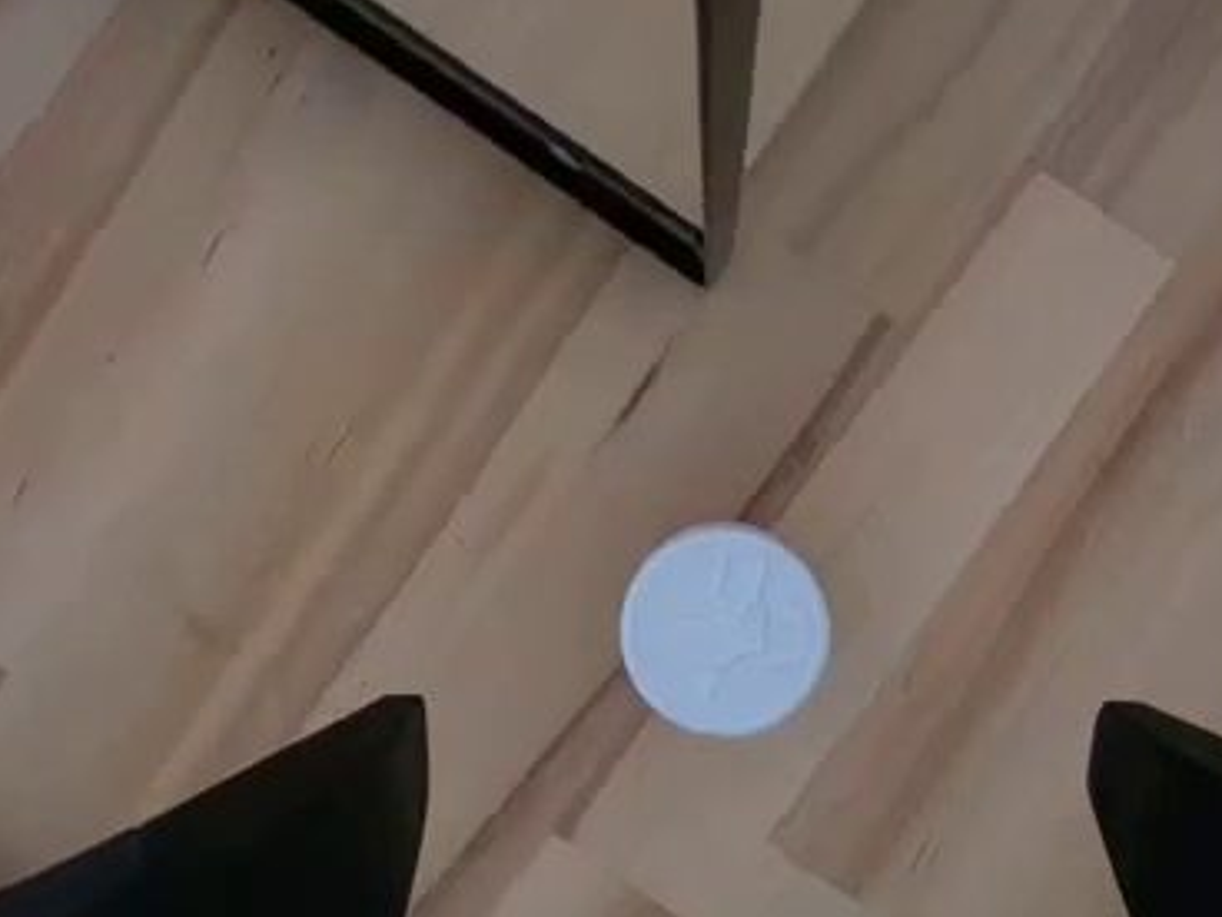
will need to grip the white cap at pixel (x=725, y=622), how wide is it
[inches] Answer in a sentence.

A grasp on the white cap at pixel (x=725, y=622) requires a jaw opening of about 1.5in.

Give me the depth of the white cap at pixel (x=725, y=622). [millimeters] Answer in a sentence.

Relative to the camera, the white cap at pixel (x=725, y=622) sits at a depth of 193mm.

